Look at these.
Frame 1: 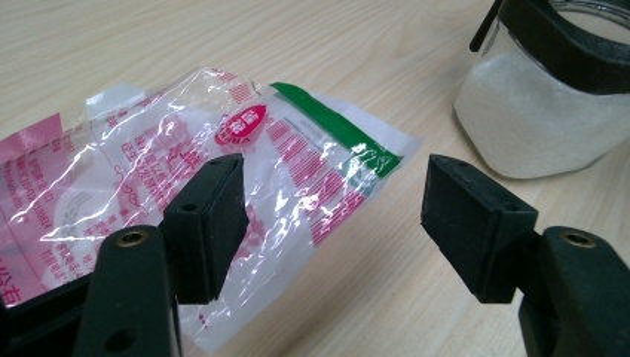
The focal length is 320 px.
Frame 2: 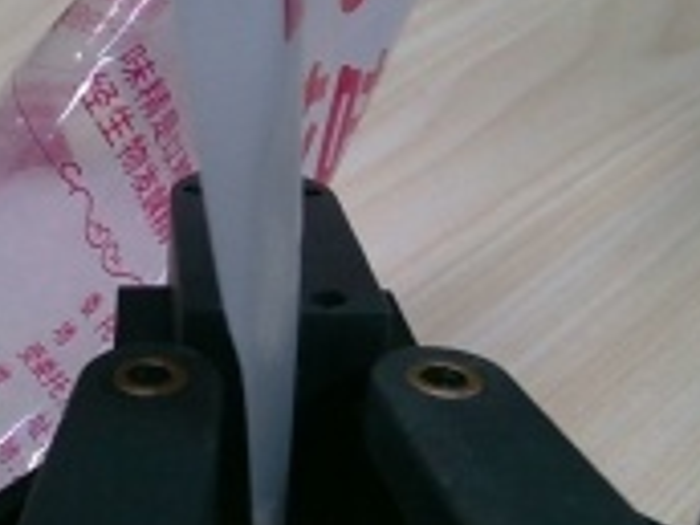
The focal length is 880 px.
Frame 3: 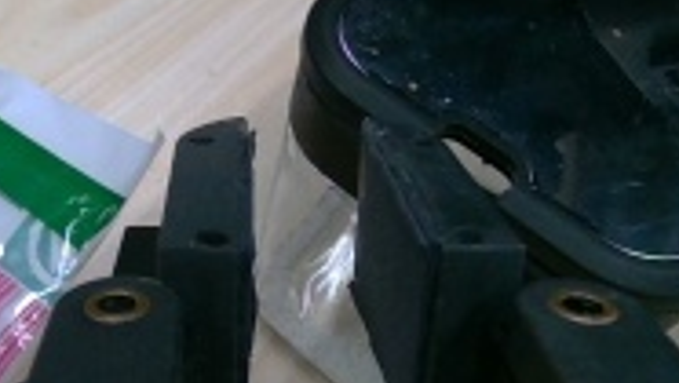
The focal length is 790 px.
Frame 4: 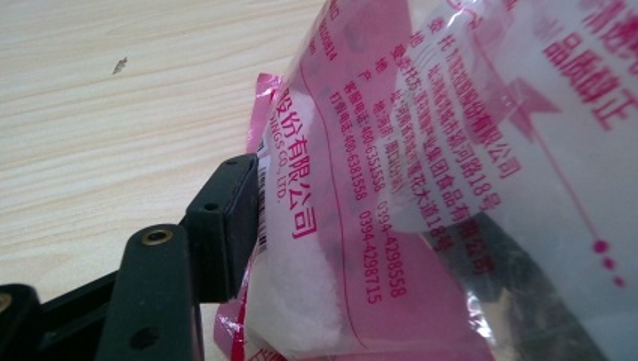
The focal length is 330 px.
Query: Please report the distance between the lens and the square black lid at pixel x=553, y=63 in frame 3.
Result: The depth of the square black lid at pixel x=553, y=63 in frame 3 is 12.8 cm.
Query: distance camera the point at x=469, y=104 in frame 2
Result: The picture puts the point at x=469, y=104 in frame 2 at a depth of 25.7 cm.
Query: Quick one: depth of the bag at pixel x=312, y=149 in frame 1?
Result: Seen from the camera, the bag at pixel x=312, y=149 in frame 1 lies at a depth of 14.2 cm.
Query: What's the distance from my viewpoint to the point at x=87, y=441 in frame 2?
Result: The depth of the point at x=87, y=441 in frame 2 is 6.4 cm.
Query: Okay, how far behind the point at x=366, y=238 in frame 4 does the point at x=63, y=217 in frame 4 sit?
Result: The extra depth of the point at x=63, y=217 in frame 4 over the point at x=366, y=238 in frame 4 is 7.3 cm.
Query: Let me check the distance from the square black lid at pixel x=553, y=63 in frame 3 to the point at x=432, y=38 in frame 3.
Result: The distance separating the square black lid at pixel x=553, y=63 in frame 3 and the point at x=432, y=38 in frame 3 is roughly 1.9 cm.
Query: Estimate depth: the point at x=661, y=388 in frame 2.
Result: The camera is separated from the point at x=661, y=388 in frame 2 by 21.3 cm.
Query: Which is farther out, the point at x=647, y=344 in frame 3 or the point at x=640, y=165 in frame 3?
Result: Between the point at x=647, y=344 in frame 3 and the point at x=640, y=165 in frame 3, the greater distance from the camera belongs to the point at x=640, y=165 in frame 3.
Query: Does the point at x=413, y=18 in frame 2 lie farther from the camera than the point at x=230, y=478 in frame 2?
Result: yes
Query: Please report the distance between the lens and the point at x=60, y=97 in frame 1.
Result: In camera coordinates, the point at x=60, y=97 in frame 1 has a depth of 21.2 cm.
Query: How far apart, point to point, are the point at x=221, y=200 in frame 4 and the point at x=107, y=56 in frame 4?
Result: The estimated distance from the point at x=107, y=56 in frame 4 to the point at x=221, y=200 in frame 4 is 19.0 cm.
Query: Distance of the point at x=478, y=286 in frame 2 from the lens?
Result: The z-distance from the camera to the point at x=478, y=286 in frame 2 is 21.9 cm.
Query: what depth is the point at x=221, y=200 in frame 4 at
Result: The point at x=221, y=200 in frame 4 appears at a camera distance of 7.6 cm.
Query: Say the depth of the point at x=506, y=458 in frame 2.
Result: Along the camera's viewing axis, the point at x=506, y=458 in frame 2 is 6.8 cm out.
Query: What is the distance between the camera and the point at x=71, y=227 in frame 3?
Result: The depth at the point at x=71, y=227 in frame 3 is 12.9 cm.
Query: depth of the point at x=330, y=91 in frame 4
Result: The camera sees the point at x=330, y=91 in frame 4 at a depth of 9.2 cm.
